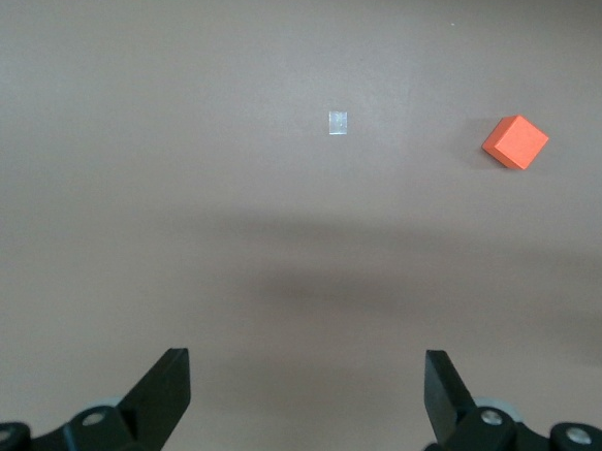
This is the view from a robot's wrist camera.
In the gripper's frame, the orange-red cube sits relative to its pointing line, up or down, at 11.6 cm up.
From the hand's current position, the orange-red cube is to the right.
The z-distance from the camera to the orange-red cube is 49.2 cm.
